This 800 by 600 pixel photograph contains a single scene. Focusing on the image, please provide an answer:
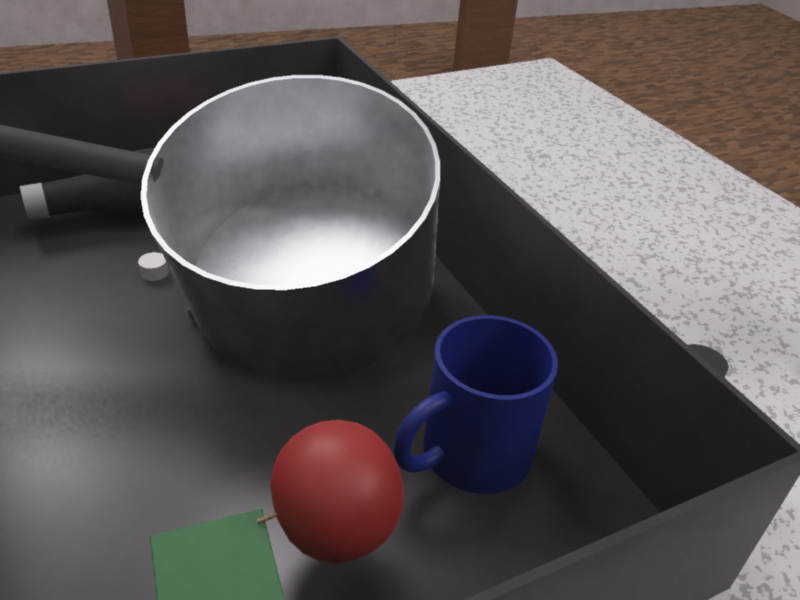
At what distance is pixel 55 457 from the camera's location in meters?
0.482

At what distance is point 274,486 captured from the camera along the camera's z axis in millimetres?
384

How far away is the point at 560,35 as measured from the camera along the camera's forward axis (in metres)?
3.574

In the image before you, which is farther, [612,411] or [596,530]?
[612,411]

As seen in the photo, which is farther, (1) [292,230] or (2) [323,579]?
(1) [292,230]

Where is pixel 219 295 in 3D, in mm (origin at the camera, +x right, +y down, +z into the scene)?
(-112, -3, 468)

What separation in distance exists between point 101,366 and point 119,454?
8.8cm

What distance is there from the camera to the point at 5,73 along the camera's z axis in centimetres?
65.6

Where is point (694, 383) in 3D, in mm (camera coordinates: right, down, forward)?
(166, 47, 423)

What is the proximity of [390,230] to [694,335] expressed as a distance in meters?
0.266

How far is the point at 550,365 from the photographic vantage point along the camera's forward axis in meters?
0.459

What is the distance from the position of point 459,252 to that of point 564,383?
15.7 centimetres

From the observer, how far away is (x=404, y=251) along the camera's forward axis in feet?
1.556

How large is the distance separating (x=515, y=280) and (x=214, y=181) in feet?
0.816

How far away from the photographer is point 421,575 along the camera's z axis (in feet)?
1.420

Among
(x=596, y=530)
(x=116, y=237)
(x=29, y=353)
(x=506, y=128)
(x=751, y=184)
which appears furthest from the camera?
(x=506, y=128)

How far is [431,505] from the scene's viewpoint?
47.1 centimetres
